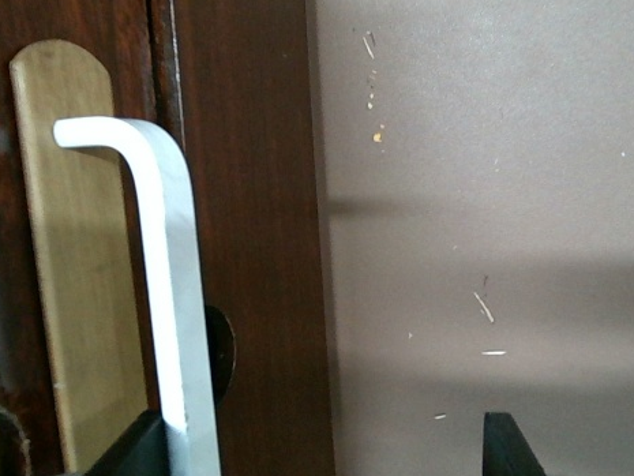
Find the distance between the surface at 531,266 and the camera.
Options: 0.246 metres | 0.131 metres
0.246 metres

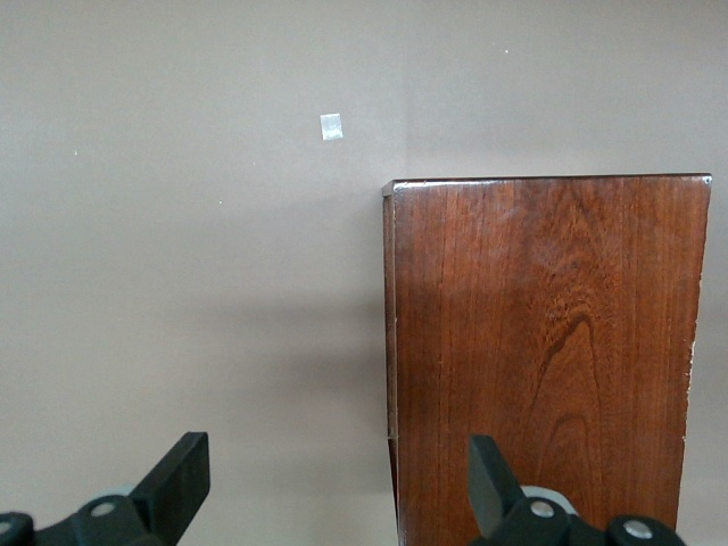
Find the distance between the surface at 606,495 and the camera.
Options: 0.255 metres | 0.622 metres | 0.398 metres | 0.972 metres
0.398 metres

